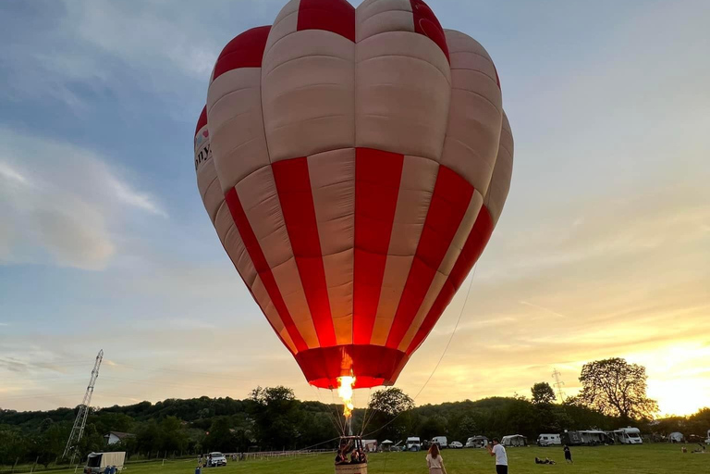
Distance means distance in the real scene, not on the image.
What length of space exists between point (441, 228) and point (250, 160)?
3.46 metres

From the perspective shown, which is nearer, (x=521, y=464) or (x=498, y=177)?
(x=498, y=177)

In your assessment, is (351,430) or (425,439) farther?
(425,439)

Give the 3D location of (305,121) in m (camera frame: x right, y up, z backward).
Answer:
(-0.79, 1.83, -7.09)

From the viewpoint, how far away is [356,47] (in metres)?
7.67

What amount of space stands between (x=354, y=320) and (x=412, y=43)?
15.7 feet

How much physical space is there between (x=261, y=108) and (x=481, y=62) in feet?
14.2

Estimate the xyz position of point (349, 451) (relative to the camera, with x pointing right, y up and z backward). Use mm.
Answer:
(-75, -3145, -6551)

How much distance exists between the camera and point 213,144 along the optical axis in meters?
8.21

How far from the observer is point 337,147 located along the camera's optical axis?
7.08 meters

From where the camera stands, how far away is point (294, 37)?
25.1ft

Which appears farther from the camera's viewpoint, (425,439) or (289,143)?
(425,439)

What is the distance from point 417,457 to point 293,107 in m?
26.9

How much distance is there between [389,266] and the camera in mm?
7445

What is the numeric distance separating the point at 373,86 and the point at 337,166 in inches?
56.2

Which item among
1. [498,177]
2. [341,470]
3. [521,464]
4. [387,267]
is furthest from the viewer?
[521,464]

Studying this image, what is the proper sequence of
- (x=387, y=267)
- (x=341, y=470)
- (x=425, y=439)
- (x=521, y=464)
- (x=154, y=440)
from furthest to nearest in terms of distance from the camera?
(x=425, y=439) > (x=154, y=440) > (x=521, y=464) > (x=387, y=267) > (x=341, y=470)

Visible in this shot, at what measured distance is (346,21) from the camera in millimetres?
7945

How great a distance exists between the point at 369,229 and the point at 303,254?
3.85 feet

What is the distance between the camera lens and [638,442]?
42031 mm

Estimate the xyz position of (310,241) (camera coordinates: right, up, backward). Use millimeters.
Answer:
(-737, -68, -7324)

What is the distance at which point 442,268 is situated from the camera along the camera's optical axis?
8.09 m

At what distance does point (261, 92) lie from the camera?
7895 mm
